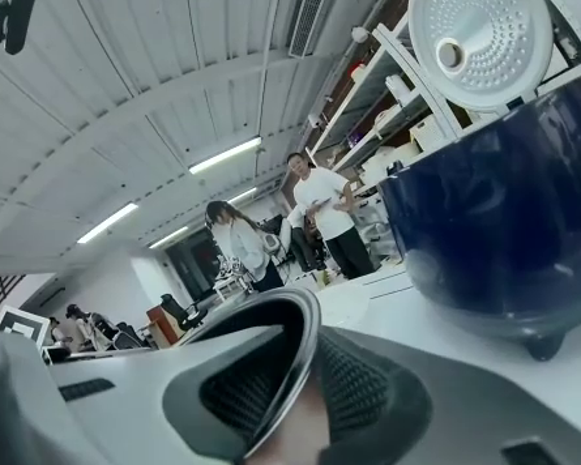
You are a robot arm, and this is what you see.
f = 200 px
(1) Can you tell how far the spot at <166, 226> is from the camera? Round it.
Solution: 4.9 meters.
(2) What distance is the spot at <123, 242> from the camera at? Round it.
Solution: 4.0 meters.
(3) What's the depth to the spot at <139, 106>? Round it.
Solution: 1.4 meters.
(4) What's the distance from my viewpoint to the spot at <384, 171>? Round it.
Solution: 1.7 meters.
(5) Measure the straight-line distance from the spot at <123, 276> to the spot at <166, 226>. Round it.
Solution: 1.7 meters.
